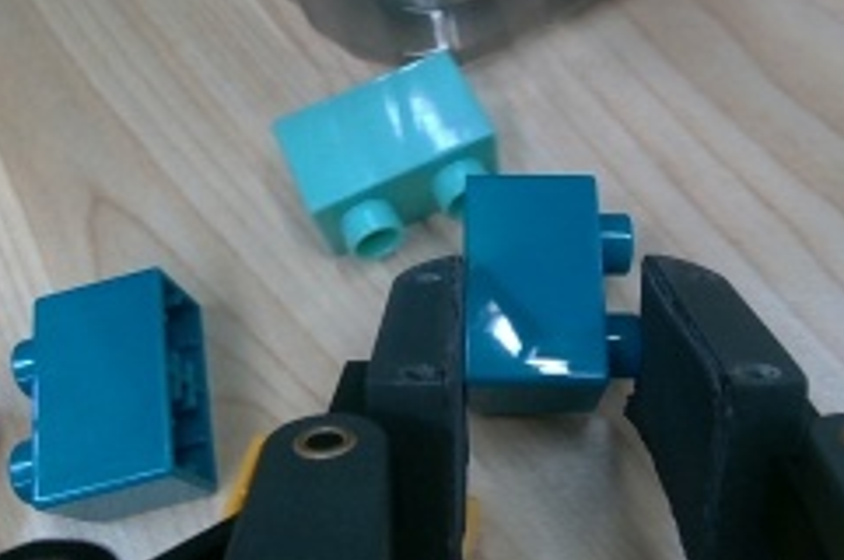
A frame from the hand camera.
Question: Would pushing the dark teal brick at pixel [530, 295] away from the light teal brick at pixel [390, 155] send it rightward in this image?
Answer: yes

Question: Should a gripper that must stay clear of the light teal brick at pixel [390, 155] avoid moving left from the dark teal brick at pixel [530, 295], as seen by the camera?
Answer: yes

